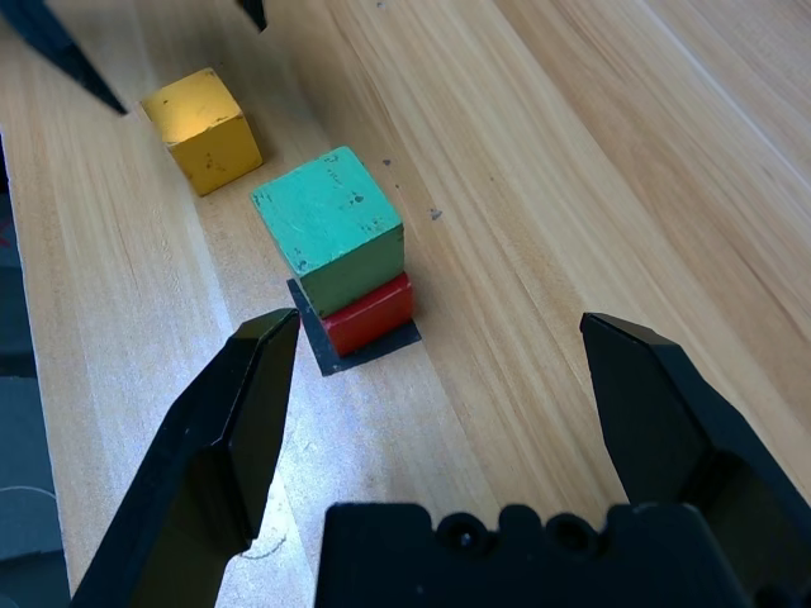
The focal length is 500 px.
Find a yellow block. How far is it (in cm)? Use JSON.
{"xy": [203, 131], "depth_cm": 24.3}
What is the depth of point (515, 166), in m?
0.280
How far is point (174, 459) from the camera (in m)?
0.076
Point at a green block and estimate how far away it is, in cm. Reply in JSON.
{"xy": [333, 229], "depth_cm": 17.6}
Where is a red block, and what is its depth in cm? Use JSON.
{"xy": [370, 314], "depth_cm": 21.1}
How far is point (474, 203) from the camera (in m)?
0.270
